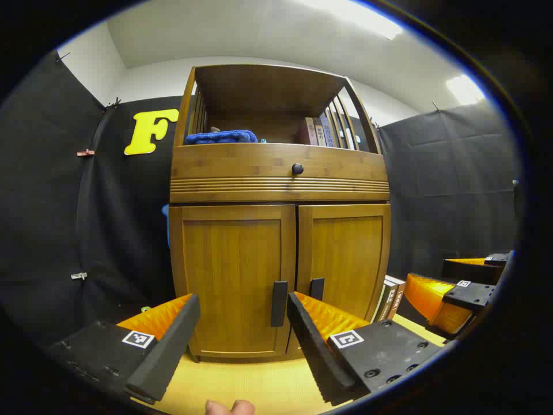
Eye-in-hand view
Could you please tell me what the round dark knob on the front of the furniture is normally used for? Pulling open the drawer
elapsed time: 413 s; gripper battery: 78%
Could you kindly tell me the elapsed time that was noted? The elapsed time noted is 413 s.
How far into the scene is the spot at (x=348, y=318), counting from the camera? 9.4 centimetres
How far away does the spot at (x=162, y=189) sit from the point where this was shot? 74.4 centimetres
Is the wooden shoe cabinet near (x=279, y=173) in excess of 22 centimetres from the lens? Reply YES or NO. YES
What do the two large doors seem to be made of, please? Wood
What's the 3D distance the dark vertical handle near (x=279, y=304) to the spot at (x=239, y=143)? 42.8 centimetres
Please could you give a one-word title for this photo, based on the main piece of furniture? Cabinet
